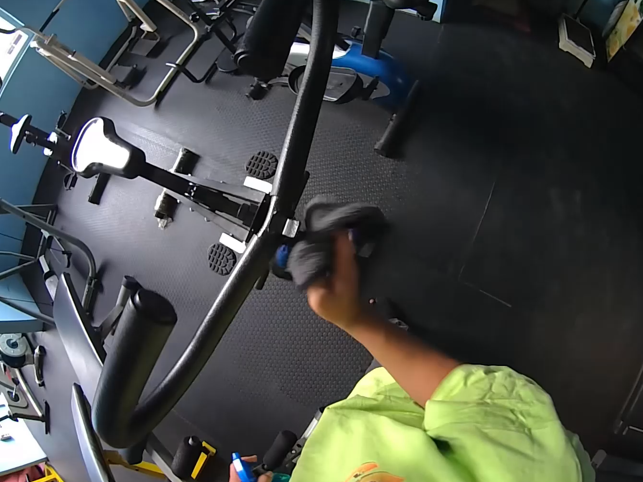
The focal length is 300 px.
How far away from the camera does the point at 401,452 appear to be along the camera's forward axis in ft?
0.721

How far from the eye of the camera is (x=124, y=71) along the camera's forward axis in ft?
5.285

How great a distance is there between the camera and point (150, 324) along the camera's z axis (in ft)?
0.514

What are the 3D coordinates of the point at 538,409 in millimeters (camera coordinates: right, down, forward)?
(185, 145, 170)

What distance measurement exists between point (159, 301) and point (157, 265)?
155.0cm

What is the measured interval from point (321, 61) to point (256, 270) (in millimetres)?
296

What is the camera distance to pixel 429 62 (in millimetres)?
1273

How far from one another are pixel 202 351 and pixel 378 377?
1.041ft

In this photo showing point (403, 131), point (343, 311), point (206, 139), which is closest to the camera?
point (343, 311)

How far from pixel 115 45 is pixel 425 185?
2.752 meters

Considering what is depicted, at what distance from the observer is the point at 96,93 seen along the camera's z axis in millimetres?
1784

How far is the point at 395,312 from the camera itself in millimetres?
1251

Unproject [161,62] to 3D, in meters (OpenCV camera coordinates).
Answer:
(-1.148, -1.285, 1.614)

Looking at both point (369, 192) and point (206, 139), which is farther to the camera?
point (206, 139)

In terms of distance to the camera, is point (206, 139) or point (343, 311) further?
point (206, 139)

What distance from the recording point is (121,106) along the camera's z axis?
1.649 meters

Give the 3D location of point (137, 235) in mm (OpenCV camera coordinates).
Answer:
(-1081, -29, 1504)

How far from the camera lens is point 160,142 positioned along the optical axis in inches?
60.93

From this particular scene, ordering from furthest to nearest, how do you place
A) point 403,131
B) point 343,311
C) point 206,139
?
point 206,139, point 403,131, point 343,311

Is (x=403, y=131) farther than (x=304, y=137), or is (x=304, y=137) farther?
(x=403, y=131)

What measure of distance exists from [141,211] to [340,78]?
4.416 ft

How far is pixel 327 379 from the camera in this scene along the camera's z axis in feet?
4.073

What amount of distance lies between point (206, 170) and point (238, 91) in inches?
19.60
